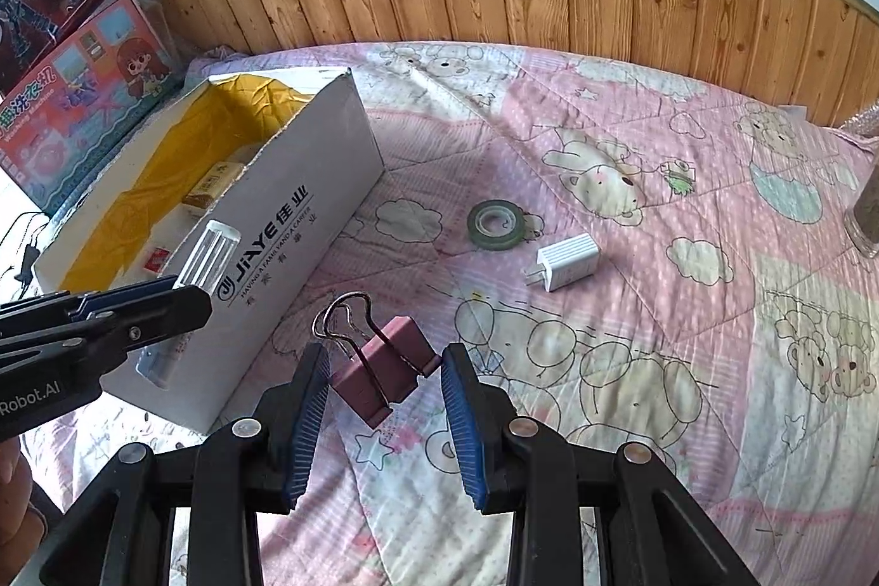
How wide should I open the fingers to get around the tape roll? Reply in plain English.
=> roughly 4.7 cm
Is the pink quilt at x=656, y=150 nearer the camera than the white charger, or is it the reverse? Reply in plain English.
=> The white charger is nearer.
